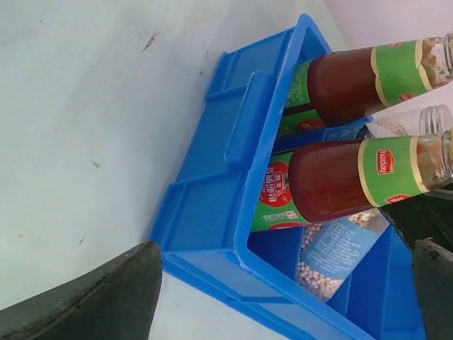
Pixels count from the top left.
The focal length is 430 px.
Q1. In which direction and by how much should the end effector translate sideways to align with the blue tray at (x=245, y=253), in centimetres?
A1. About 2.2 centimetres to the left.

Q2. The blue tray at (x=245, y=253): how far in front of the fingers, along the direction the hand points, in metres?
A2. Looks like 0.042 metres.

